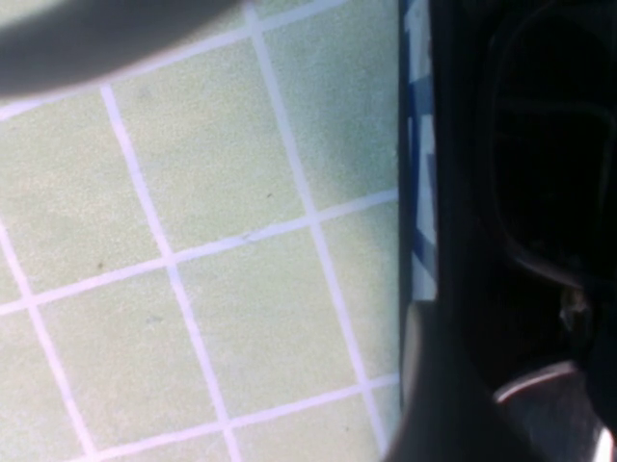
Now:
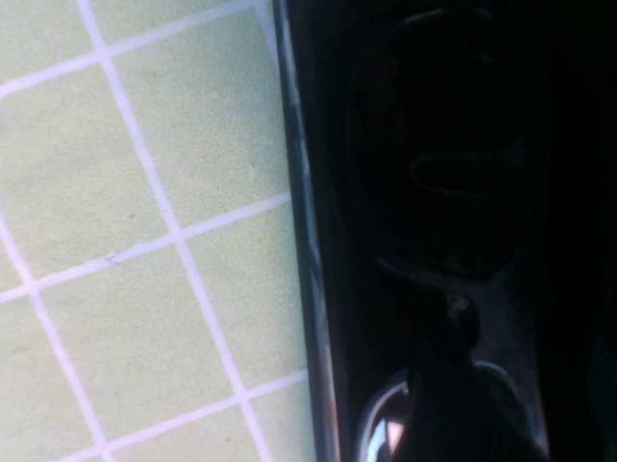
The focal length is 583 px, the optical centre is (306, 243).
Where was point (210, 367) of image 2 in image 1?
[335, 353]
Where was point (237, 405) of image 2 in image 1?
[359, 394]
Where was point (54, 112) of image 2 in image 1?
[203, 87]
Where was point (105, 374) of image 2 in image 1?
[232, 351]
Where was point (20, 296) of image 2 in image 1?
[158, 268]
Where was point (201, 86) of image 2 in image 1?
[350, 64]
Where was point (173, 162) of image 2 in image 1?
[314, 142]
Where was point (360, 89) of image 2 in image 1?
[522, 70]
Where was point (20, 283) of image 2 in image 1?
[159, 255]
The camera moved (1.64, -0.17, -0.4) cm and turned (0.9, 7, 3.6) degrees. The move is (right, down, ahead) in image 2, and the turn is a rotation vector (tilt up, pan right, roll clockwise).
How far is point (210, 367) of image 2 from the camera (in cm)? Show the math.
Same point in image 1: (335, 353)
Lens distortion: small
Without the rotation = (335, 353) rotated by (-0.9, -7, -3.6) degrees = (271, 363)
Disparity in x = 271 − 210 = 61 px
Pixels from centre = 271 − 306 = -35 px
Depth = (focal length × move right − pixels from centre × move ahead) ÷ disparity = (583 × 1.64 − (-35) × (-0.4)) ÷ 61 = (956.12 − 14) ÷ 61 = 942.12 ÷ 61 = 15.4 cm
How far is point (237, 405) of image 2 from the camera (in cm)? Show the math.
Same point in image 1: (359, 394)
Lens distortion: small
Without the rotation = (359, 394) rotated by (-0.9, -7, -3.6) degrees = (297, 402)
Disparity in x = 297 − 237 = 60 px
Pixels from centre = 297 − 306 = -9 px
Depth = (focal length × move right − pixels from centre × move ahead) ÷ disparity = (583 × 1.64 − (-9) × (-0.4)) ÷ 60 = (956.12 − 3.6) ÷ 60 = 952.52 ÷ 60 = 15.9 cm
